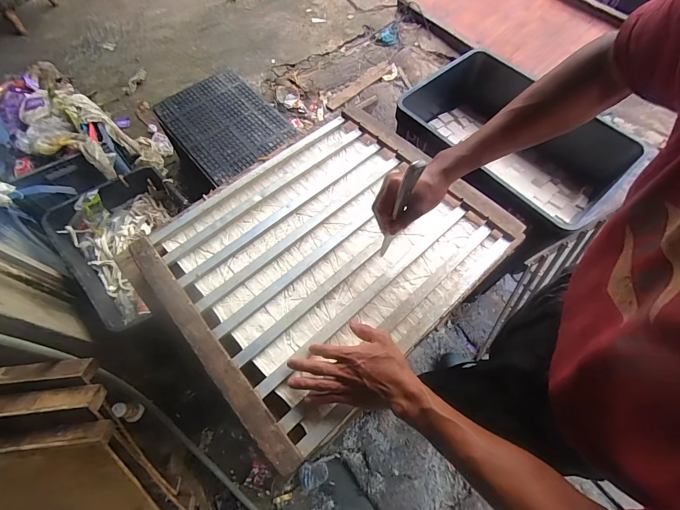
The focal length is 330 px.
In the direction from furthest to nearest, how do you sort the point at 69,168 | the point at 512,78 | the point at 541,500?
the point at 69,168 > the point at 512,78 > the point at 541,500

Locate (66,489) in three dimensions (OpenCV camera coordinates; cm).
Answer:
(-60.2, 51.6, 72.7)

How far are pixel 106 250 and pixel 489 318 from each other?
1.544 meters

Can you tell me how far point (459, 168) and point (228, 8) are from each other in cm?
257.3

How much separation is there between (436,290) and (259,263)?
0.323 meters

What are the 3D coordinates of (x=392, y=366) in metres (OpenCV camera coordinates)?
(0.072, 0.154, 0.454)

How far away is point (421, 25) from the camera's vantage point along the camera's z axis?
218.3 cm

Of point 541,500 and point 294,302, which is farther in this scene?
point 294,302

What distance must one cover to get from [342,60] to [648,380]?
2.303 meters

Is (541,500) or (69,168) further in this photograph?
(69,168)

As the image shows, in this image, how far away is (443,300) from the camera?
1.862ft

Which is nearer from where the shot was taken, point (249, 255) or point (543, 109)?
point (543, 109)

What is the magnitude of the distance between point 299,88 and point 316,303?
1798mm

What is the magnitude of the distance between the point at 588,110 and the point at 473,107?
3.041 ft

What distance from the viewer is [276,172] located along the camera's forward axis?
0.730 metres

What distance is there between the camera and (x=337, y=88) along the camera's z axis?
1983mm

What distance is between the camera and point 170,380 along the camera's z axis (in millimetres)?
1256

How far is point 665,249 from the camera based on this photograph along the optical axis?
0.240m

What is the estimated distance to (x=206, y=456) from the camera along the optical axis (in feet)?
3.614

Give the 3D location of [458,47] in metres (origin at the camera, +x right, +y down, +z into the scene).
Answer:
(0.752, -1.311, 2.087)

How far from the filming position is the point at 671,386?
0.207 m

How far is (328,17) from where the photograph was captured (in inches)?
91.09

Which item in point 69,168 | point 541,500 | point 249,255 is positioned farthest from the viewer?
point 69,168
